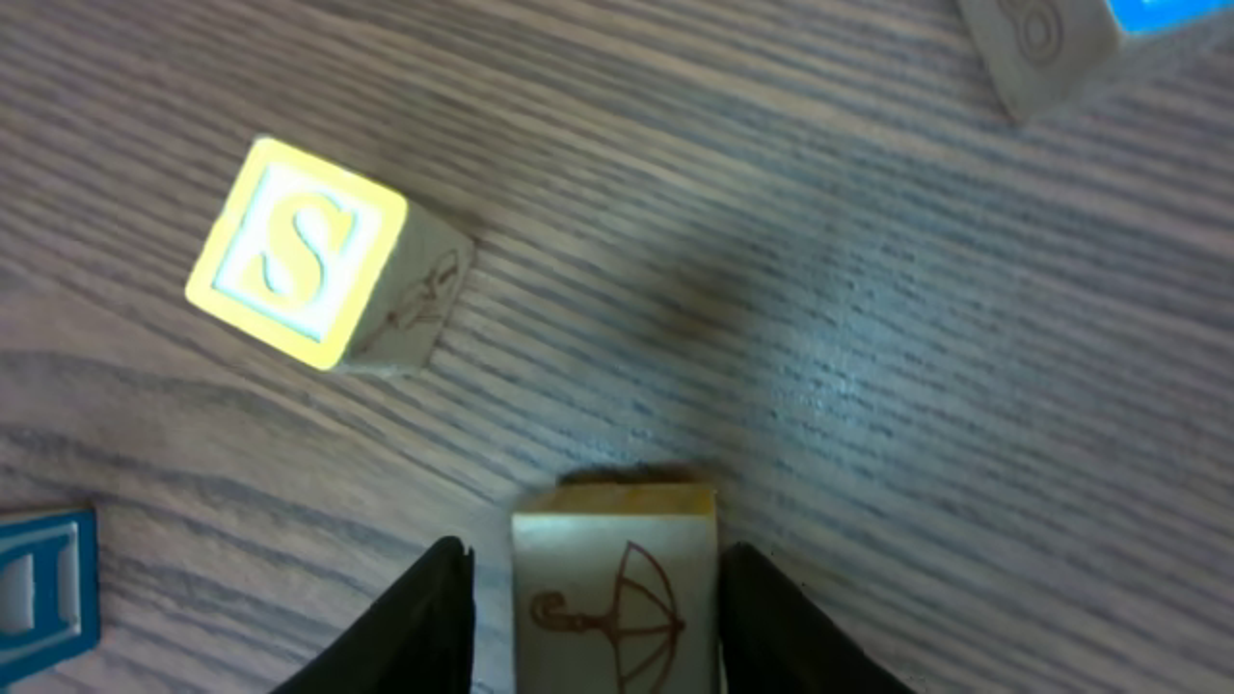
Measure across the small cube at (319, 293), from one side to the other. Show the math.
Real size ≈ 2.9 cm
Opposite edges: (291, 353), (373, 183)
Size in pixels = √((373 − 291)² + (353 − 183)²) = 189 px
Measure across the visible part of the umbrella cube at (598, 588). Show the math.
Real size ≈ 2.7 cm
Opposite edges: (515, 588), (716, 588)
Size in pixels = 716 − 515 = 201 px
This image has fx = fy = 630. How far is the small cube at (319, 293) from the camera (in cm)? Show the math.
Depth = focal length × real size / size in pixels = 630 × 2.9 / 189 = 9.7 cm
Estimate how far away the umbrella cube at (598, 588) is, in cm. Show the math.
Depth = focal length × real size / size in pixels = 630 × 2.7 / 201 = 8.5 cm
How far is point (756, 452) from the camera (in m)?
0.12
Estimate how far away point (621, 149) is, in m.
0.12
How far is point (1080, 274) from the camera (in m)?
0.11
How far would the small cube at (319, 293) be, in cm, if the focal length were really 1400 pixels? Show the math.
Depth = focal length × real size / size in pixels = 1400 × 2.9 / 189 = 21.5 cm
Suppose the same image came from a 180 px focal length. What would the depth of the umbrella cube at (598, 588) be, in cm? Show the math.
Depth = focal length × real size / size in pixels = 180 × 2.7 / 201 = 2.4 cm
